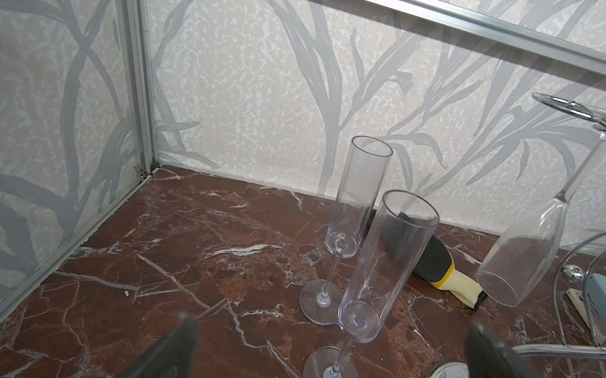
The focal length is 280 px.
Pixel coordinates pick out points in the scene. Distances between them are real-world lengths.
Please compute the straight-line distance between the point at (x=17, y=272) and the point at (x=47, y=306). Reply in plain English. A string stretched from the point at (x=17, y=272) to the point at (x=47, y=306) would measure 11.1 cm.
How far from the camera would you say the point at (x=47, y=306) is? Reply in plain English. In this image, the depth of the point at (x=47, y=306) is roughly 35.8 cm.
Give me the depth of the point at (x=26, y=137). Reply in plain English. The range from the camera to the point at (x=26, y=137) is 39.3 cm.
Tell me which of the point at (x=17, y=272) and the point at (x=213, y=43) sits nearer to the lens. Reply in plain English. Out of the point at (x=17, y=272) and the point at (x=213, y=43), closest to the camera is the point at (x=17, y=272).
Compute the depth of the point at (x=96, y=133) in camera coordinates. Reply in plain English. The point at (x=96, y=133) appears at a camera distance of 50.9 cm.
